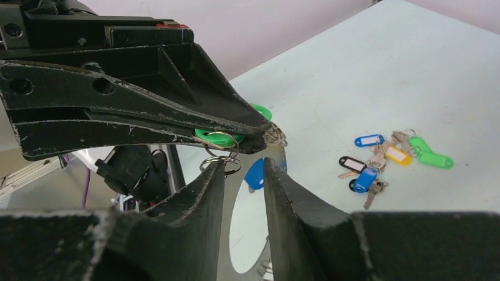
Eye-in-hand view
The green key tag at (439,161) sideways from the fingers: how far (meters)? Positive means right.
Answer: 0.303
